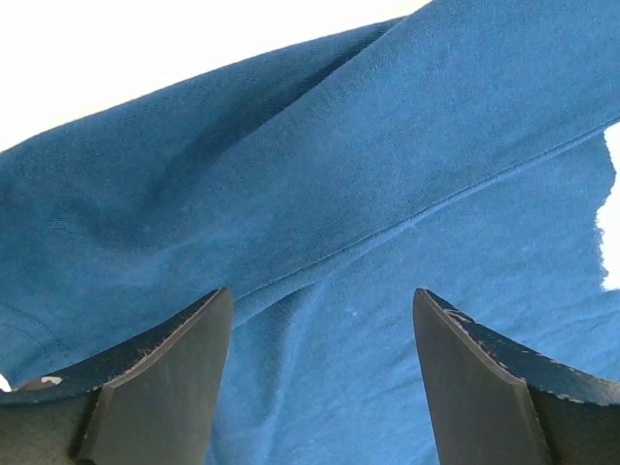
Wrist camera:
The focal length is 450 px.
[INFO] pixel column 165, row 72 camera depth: 5.9 inches
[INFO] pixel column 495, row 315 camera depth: 8.7 inches
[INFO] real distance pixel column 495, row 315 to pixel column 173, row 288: 6.1 inches
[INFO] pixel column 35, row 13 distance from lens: 5.5 inches
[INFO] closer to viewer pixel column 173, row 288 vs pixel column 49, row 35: pixel column 49, row 35
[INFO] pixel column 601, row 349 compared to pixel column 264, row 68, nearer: pixel column 264, row 68
